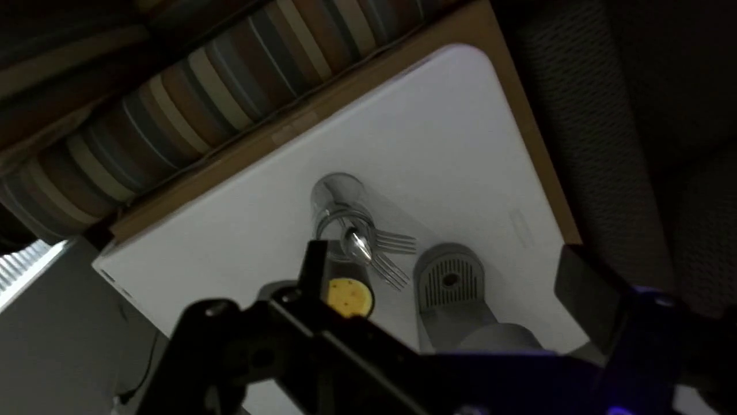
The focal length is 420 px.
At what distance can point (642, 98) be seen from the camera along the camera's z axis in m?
0.794

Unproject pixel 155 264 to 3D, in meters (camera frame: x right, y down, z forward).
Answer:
(-0.310, 0.082, 0.613)

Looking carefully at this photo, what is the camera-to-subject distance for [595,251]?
2.590 feet

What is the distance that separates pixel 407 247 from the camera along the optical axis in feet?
1.532

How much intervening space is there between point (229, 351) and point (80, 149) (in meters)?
0.618

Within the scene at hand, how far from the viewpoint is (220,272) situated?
0.631 metres

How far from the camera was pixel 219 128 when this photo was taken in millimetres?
604

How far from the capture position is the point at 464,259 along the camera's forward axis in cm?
65.9

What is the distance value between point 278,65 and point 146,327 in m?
0.833

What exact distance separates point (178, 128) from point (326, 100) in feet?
0.688

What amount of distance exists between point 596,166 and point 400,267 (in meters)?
0.368

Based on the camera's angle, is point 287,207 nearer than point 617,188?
Yes

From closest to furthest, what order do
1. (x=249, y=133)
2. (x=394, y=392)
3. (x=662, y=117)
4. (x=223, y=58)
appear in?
(x=394, y=392) < (x=223, y=58) < (x=249, y=133) < (x=662, y=117)

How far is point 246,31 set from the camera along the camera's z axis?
57.0 centimetres

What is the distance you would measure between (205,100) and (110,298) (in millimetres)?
720

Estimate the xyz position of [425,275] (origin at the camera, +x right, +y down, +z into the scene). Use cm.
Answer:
(8.9, 10.4, 66.2)

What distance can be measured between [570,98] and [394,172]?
1.000 ft

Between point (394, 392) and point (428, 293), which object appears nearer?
point (394, 392)

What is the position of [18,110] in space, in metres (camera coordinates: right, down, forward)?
(-0.413, -0.115, 0.497)

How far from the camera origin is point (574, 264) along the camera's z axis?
0.150m

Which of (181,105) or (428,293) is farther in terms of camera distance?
(428,293)

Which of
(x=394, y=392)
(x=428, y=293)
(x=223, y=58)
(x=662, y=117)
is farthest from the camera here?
(x=662, y=117)

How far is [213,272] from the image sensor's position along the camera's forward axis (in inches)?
24.78
